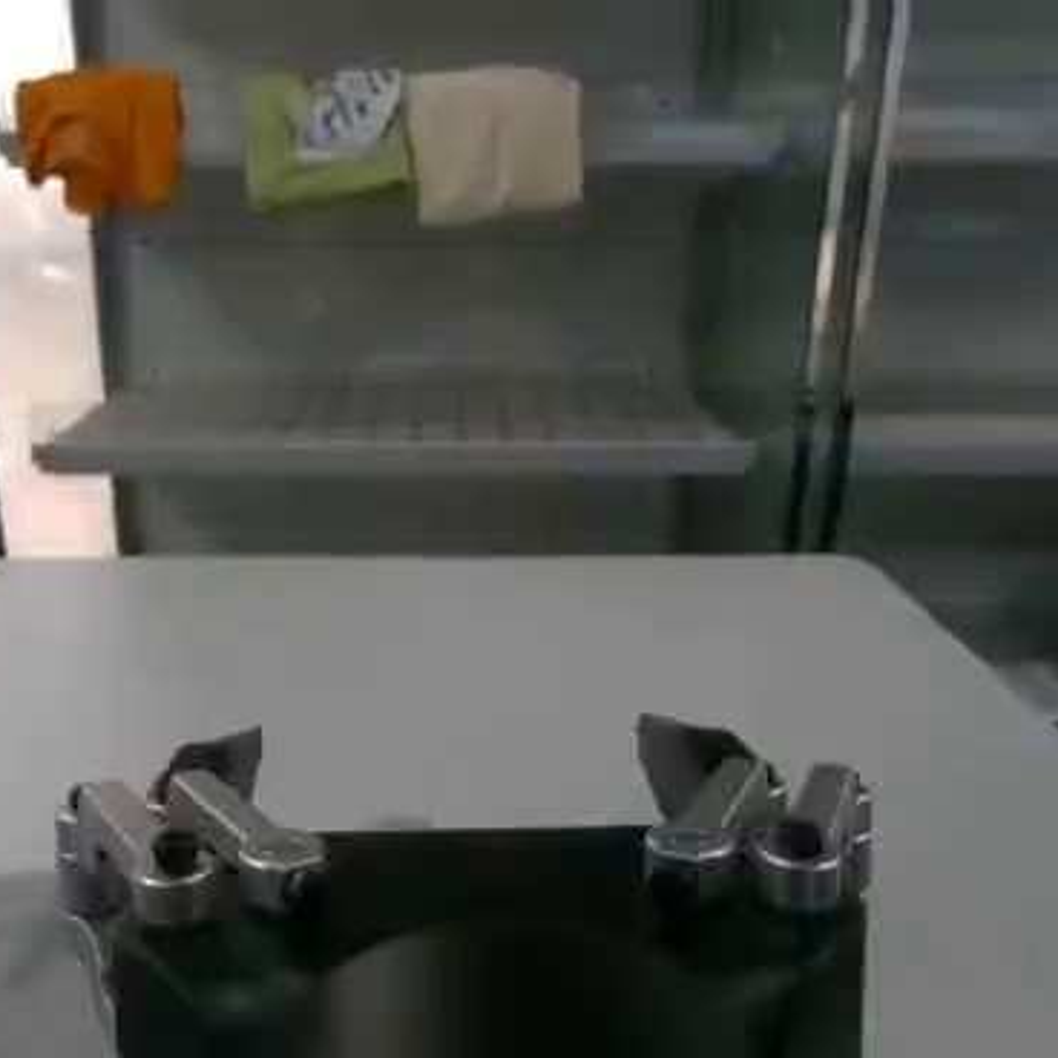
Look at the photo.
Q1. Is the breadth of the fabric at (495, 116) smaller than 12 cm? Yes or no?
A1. No

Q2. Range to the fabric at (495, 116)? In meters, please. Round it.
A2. Roughly 1.06 m

